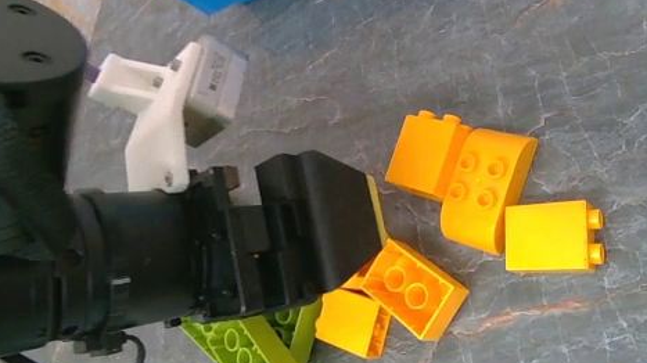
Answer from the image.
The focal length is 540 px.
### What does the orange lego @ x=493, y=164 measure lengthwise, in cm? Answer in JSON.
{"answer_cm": 6.0}

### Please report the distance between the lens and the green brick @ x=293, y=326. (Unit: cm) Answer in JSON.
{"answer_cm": 32.8}

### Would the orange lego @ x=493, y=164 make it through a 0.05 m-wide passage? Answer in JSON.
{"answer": true}

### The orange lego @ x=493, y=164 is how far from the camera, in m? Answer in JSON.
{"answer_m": 0.273}

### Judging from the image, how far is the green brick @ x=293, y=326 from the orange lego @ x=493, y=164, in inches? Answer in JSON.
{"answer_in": 6.0}

